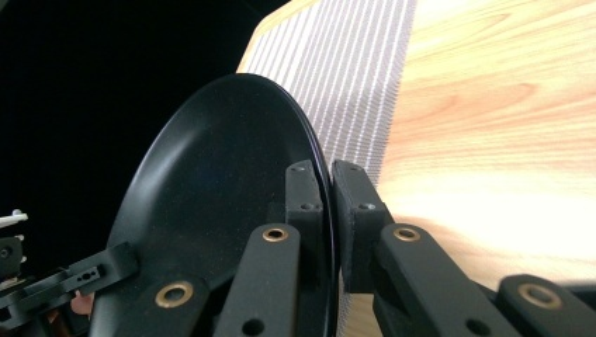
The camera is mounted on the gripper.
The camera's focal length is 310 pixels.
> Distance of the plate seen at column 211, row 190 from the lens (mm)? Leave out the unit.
191
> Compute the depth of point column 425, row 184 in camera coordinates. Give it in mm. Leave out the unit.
195
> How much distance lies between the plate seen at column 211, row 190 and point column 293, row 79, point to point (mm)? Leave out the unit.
224
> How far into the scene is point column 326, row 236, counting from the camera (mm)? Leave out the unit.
86
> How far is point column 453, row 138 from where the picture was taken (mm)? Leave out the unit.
194
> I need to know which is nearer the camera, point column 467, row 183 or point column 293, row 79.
point column 467, row 183
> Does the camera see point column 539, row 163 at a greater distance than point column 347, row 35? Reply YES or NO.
NO
